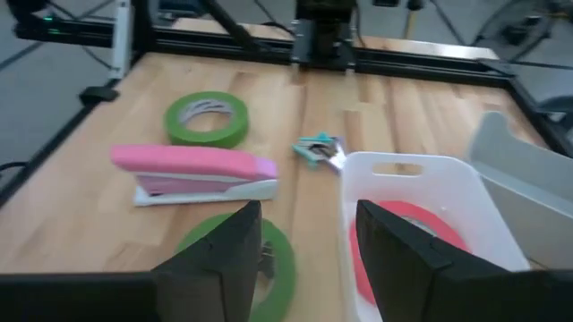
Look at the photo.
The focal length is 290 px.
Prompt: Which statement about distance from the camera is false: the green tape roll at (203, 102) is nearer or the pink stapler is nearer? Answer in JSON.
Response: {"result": "the green tape roll is nearer"}

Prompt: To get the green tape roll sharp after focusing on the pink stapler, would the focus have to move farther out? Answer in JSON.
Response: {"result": "yes"}

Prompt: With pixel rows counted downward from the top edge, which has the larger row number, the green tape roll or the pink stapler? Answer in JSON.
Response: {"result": "the pink stapler"}

